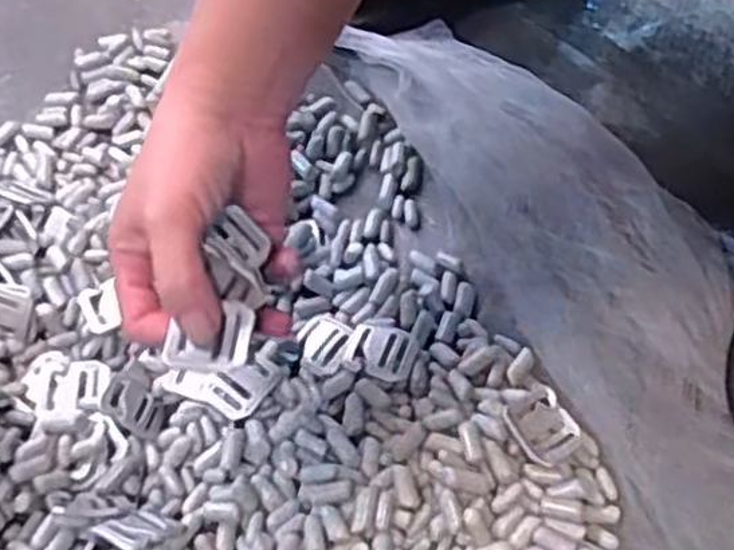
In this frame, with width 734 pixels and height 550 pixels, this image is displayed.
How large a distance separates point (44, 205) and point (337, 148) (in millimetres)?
173

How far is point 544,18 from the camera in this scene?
22.82 inches

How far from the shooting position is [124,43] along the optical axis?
1.942 feet

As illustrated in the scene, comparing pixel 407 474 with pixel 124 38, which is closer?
pixel 407 474

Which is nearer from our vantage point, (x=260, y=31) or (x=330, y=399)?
(x=260, y=31)

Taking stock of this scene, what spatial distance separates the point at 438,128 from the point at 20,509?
28.2 centimetres

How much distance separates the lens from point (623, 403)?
15.98 inches

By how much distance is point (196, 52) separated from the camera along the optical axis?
0.371m

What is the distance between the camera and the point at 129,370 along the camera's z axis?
47.5cm

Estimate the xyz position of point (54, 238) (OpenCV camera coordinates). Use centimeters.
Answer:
(-17.4, -2.2, 51.2)

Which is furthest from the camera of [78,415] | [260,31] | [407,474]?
[78,415]

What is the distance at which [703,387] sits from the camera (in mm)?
432

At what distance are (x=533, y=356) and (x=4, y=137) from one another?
35.5 cm

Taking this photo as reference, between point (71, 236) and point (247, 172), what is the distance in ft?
0.554

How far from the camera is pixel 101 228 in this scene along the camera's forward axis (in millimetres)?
520

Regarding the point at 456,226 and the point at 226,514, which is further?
the point at 456,226

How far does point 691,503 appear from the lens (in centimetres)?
37.9

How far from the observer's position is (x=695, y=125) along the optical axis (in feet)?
1.711

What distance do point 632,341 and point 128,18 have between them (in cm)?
39.5

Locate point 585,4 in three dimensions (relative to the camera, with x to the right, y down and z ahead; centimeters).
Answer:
(15.1, -18.6, 58.2)

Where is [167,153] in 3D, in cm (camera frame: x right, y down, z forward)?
(-8.1, -5.1, 36.8)

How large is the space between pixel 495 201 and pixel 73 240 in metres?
0.238

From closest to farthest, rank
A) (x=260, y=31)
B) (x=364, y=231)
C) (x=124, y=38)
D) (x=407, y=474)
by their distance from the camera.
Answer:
(x=260, y=31) → (x=407, y=474) → (x=364, y=231) → (x=124, y=38)
